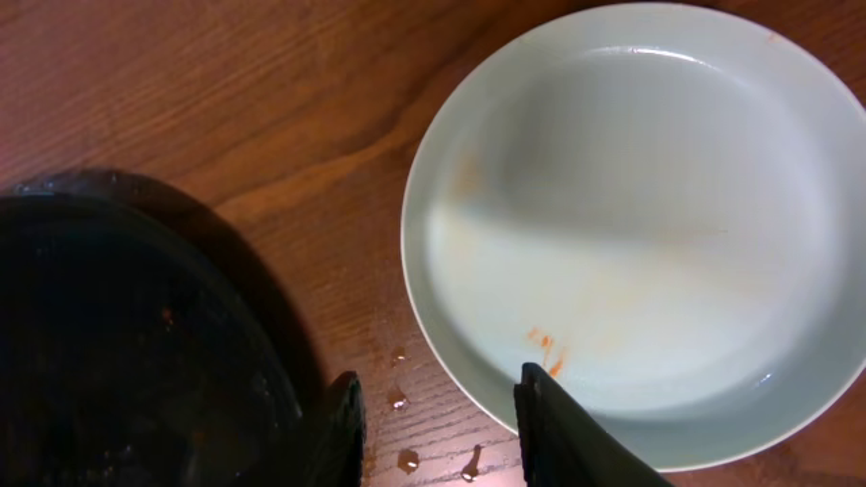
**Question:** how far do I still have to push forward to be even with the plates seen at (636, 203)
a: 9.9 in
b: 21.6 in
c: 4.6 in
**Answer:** c

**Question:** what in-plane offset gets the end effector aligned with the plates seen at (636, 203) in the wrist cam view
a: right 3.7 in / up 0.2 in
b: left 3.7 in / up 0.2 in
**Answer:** a

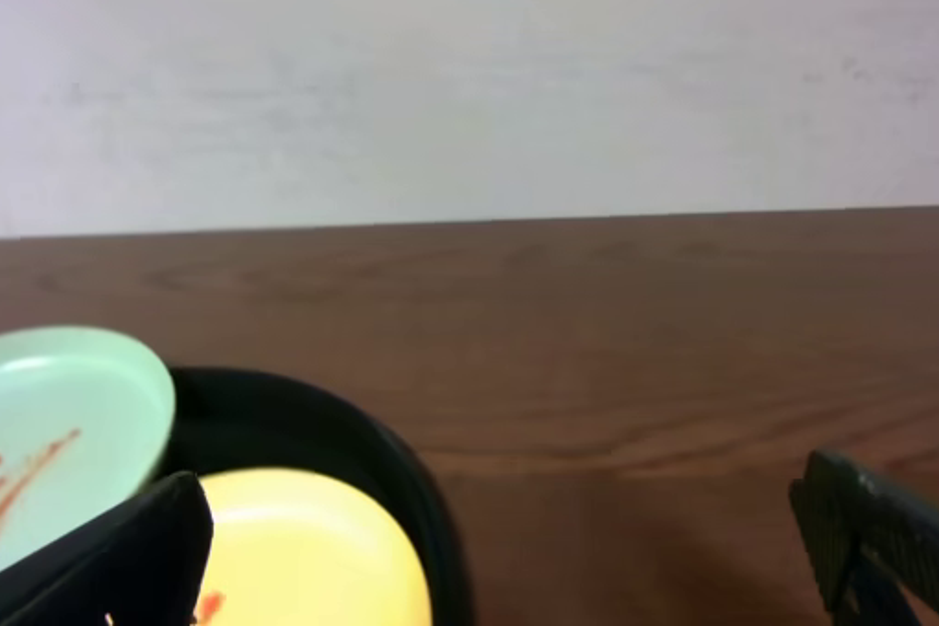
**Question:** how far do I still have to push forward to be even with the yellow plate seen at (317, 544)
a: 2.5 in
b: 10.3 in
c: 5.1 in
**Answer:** c

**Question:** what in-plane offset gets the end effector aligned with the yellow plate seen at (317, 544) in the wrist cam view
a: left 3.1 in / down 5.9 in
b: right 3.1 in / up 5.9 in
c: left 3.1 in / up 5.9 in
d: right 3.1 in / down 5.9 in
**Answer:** a

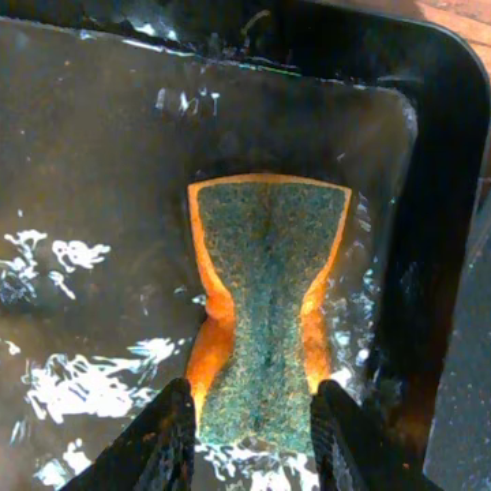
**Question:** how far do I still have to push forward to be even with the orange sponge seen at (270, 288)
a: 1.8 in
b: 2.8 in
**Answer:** a

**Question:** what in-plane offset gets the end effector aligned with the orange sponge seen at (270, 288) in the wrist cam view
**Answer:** Right 0.2 in / up 0.1 in

